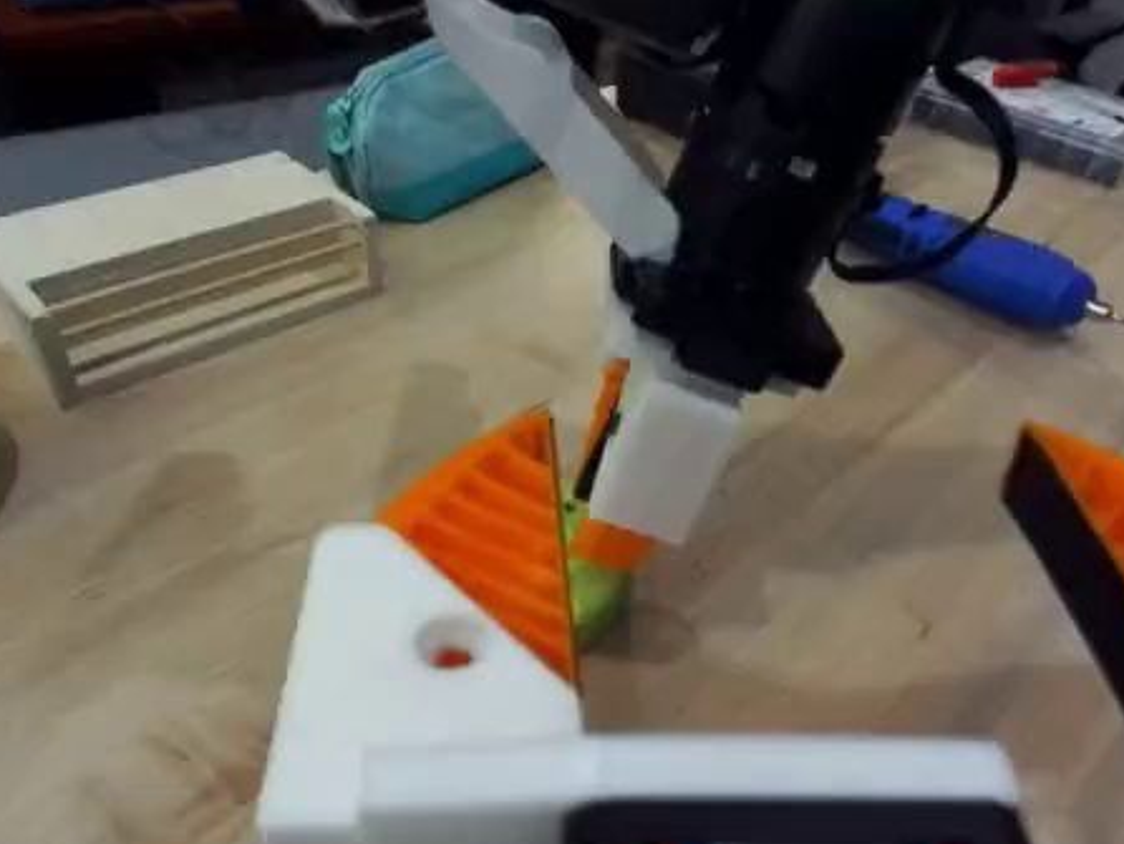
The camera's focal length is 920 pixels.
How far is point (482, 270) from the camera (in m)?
0.58
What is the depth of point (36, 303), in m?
0.43
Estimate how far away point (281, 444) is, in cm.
43.6
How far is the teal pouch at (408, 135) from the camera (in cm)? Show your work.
True size ≈ 10.4 cm
Edges: (358, 78), (464, 199)
Size in pixels = √((464 − 358)² + (199 − 78)²) = 161 px
Distance = focal length × true size / size in pixels = 920 × 10.4 / 161 = 59.4 cm
